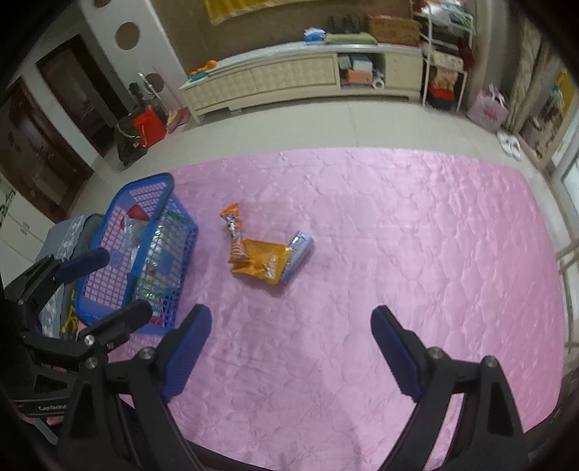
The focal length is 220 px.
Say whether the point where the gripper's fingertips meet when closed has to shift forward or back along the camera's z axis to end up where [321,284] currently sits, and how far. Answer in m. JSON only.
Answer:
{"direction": "forward", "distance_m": 0.167}

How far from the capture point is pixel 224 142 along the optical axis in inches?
49.23

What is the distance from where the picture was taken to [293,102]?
131.2cm

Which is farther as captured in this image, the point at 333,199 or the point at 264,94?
the point at 264,94

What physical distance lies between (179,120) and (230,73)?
0.805 meters

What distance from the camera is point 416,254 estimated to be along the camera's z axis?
0.284 metres

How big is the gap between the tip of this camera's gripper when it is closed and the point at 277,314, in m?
0.171

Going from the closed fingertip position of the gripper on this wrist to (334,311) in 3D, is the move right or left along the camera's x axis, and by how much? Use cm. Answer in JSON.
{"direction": "right", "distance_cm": 5.5}

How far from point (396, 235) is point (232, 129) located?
136.9 centimetres

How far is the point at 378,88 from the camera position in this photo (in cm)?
111.0

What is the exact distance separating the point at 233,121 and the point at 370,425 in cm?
167.1

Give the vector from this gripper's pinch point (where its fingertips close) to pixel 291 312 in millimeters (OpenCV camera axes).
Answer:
(-1, 52, 158)

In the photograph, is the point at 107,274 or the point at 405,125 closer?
the point at 107,274

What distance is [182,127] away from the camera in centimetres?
153.9

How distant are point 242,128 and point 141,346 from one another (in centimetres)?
136.6

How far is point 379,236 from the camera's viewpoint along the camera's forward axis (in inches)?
12.19

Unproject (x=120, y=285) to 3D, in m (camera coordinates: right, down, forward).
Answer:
(-0.328, 0.075, 0.330)

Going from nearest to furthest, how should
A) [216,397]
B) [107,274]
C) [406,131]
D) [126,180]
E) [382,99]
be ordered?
[216,397], [107,274], [406,131], [382,99], [126,180]

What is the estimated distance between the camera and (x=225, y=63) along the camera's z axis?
1.069m

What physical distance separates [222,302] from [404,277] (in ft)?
0.867

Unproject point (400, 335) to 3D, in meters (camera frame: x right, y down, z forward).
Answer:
(0.047, 0.038, 0.081)

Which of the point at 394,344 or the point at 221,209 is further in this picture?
the point at 221,209

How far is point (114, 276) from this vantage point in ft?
1.046

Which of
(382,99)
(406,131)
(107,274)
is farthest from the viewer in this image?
(382,99)

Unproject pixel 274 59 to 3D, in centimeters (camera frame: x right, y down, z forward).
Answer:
(-9.8, -114.5, 100.4)

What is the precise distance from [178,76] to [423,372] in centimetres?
220.1

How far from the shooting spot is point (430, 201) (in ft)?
1.035
